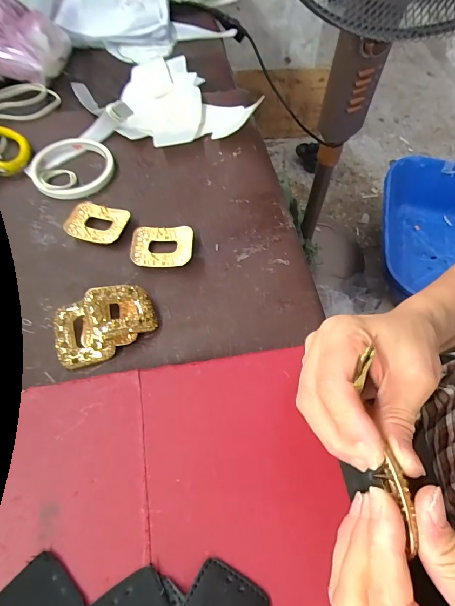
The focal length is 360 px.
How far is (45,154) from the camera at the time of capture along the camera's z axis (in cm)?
42.5

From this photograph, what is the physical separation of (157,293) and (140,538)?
0.634 feet

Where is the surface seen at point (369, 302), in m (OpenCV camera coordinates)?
(0.434, -0.001, 1.105)

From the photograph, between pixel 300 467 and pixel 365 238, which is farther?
pixel 365 238

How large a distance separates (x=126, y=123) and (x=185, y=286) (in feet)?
0.805

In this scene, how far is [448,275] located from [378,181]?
1244 mm

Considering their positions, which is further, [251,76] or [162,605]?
[251,76]

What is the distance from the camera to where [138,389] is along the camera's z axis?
0.272 m

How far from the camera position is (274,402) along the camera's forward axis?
0.266 m

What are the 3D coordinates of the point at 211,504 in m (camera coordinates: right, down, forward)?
(-0.010, 0.131, 0.234)

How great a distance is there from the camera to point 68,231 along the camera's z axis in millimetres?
365

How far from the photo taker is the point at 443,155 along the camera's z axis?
150.3 cm

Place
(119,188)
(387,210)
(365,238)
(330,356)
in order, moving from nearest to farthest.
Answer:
1. (330,356)
2. (119,188)
3. (387,210)
4. (365,238)

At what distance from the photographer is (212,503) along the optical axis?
23.4cm

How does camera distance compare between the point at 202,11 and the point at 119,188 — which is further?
the point at 202,11

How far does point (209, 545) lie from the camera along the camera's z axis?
0.223 metres

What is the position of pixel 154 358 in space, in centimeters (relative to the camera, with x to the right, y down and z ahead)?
(-6.1, 4.7, 30.1)

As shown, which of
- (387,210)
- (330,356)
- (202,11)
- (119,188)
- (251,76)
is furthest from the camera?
(251,76)

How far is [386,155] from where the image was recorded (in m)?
1.492

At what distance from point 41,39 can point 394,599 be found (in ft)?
2.201

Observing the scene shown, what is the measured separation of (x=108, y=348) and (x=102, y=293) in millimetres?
47

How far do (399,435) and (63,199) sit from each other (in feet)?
1.281

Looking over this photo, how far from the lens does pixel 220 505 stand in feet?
0.765
